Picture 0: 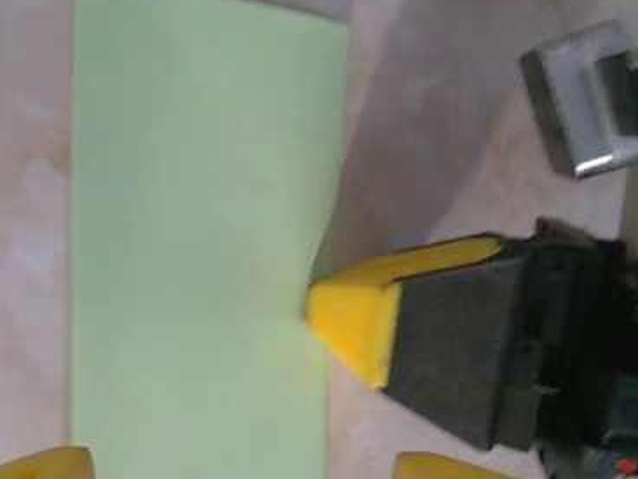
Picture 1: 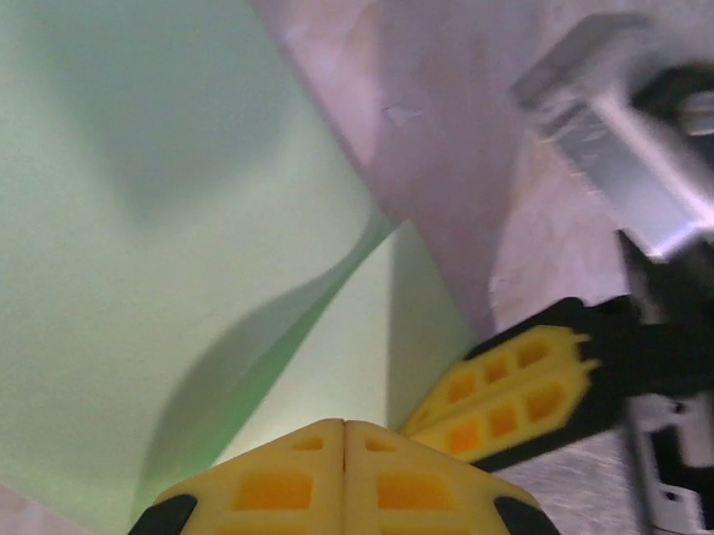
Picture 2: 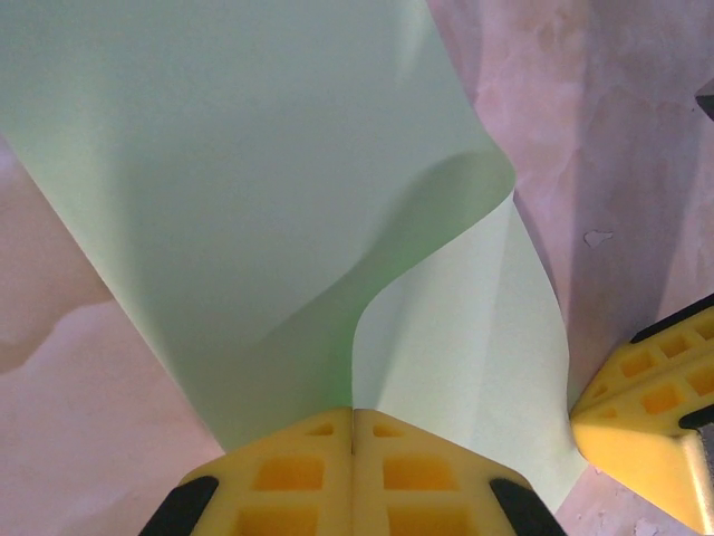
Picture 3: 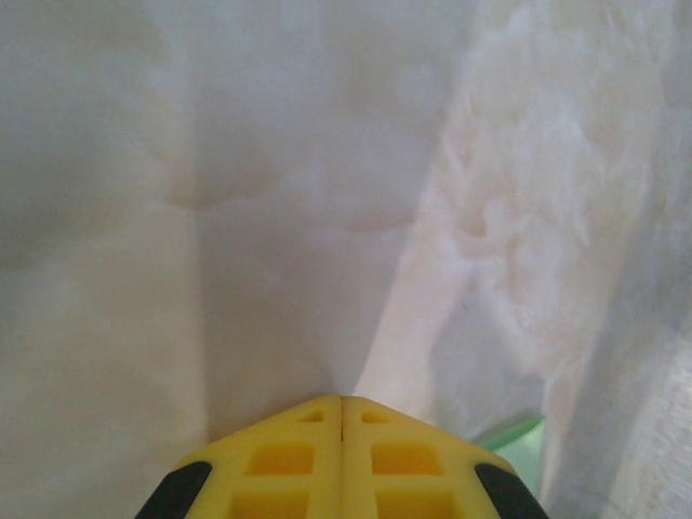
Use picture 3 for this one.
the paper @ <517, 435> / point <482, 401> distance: 3.0 cm
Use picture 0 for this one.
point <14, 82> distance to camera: 15.5 cm
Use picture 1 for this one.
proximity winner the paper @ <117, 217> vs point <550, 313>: the paper @ <117, 217>
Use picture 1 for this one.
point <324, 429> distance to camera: 8.6 cm
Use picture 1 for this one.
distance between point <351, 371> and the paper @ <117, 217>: 7.2 cm
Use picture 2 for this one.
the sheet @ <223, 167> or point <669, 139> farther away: point <669, 139>
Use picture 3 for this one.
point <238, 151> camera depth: 7.3 cm
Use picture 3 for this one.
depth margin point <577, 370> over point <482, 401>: 4.2 cm
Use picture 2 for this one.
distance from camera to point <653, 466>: 11.7 cm
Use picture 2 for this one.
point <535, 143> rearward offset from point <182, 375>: 4.9 cm
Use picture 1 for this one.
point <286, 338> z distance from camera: 11.8 cm
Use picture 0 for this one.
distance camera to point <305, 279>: 23.4 cm
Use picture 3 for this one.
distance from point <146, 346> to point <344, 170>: 4.9 cm
